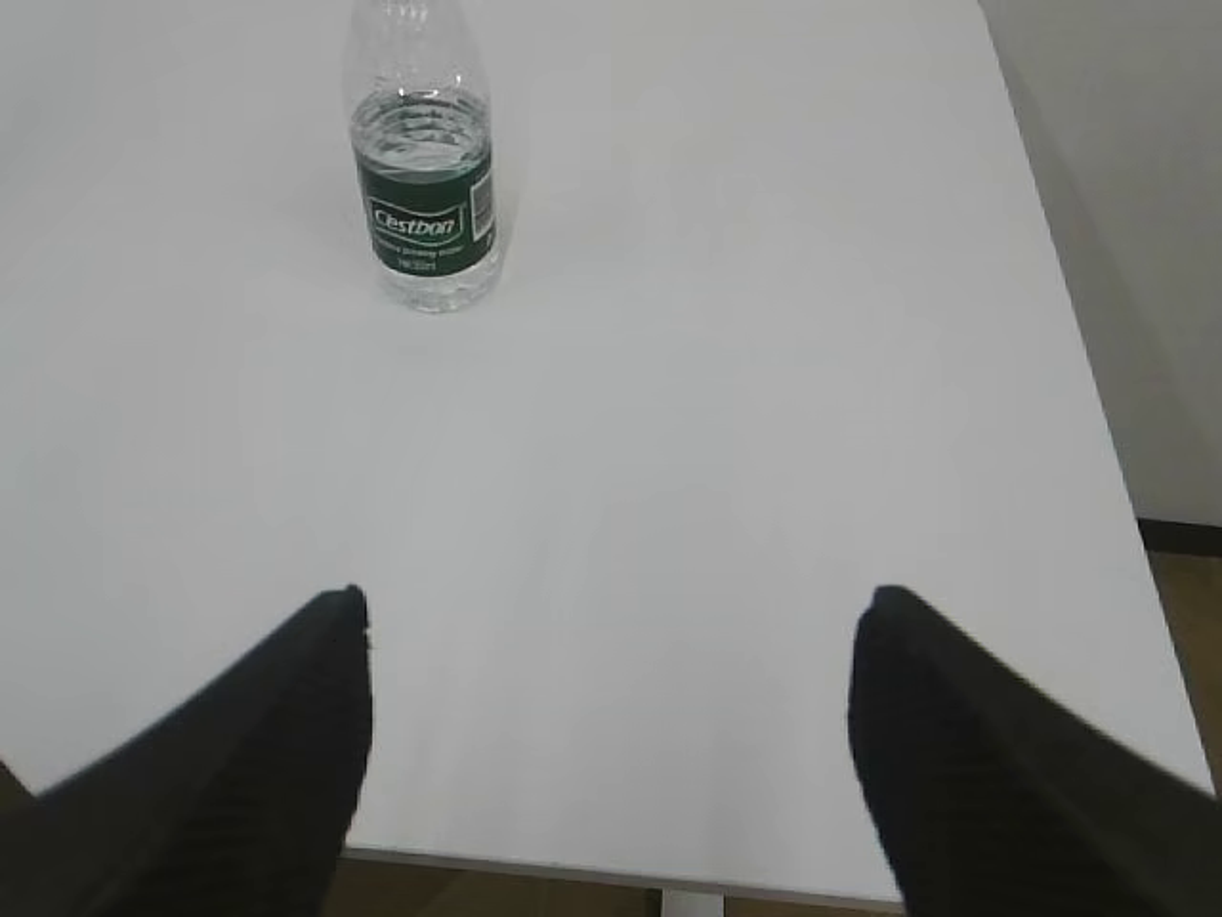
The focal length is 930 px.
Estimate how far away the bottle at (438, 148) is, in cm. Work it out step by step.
True size: about 5.8 cm
Opposite edges: (356, 165), (491, 138)
Size in the image = sqrt((491 - 356)^2 + (165 - 138)^2) = 138 px
Distance = focal length * true size / size in the image = 930 * 5.8 / 138 = 39.1 cm
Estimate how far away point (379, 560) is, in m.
0.376
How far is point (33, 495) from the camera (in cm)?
38.4
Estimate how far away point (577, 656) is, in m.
0.357
